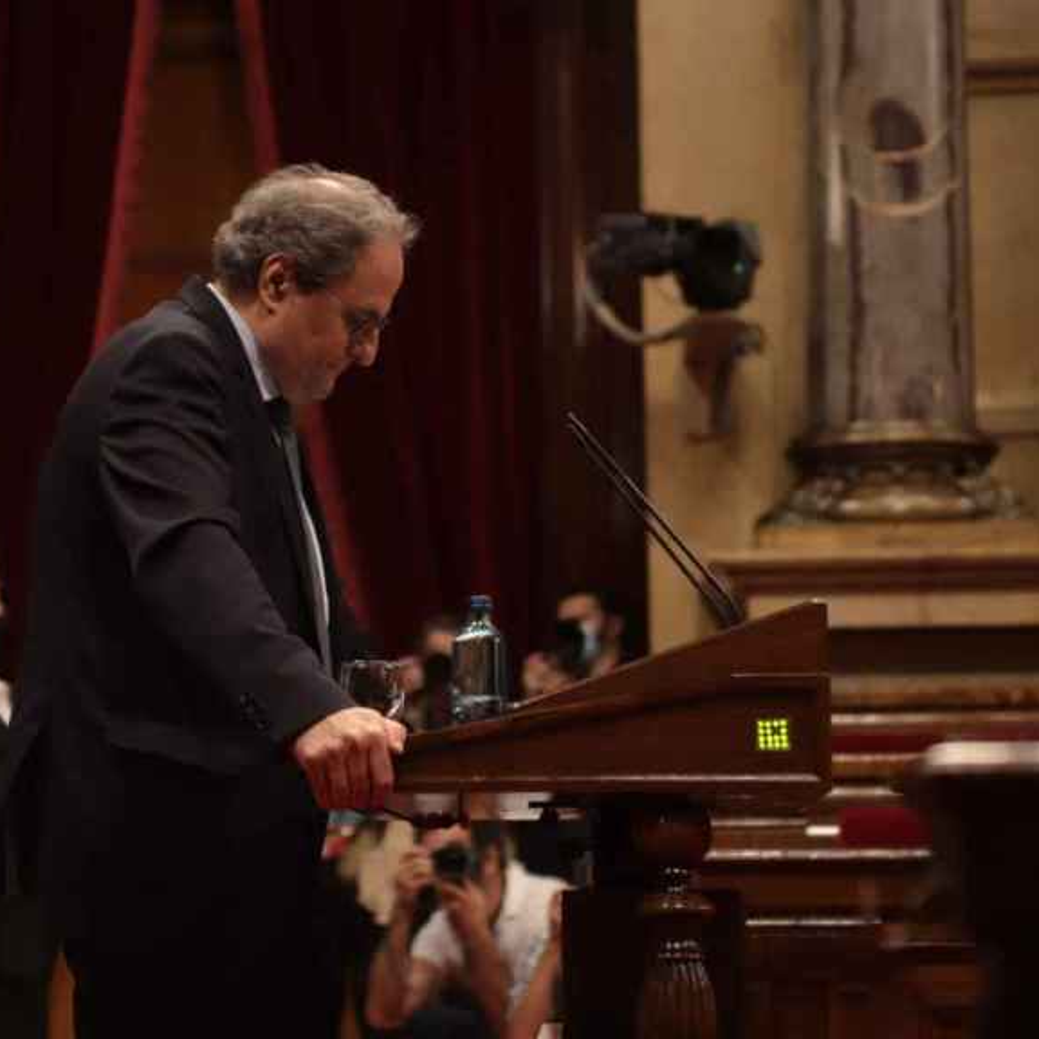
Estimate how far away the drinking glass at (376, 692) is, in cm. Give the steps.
Opposite edges: (343, 688), (403, 688)
True size ≈ 7.3 cm
Size in the image = 403 - 343 = 60 px
Focal length ≈ 5460 px
Distance from the camera = focal length · true size / size in the image = 5460 · 7.3 / 60 = 664.3 cm
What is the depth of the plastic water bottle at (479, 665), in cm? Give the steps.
Opposite edges: (478, 595), (481, 717)
True size ≈ 16.0 cm
Size in the image = √((481 - 478)² + (717 - 595)²) = 122 px
Distance from the camera = focal length · true size / size in the image = 5460 · 16.0 / 122 = 716.1 cm
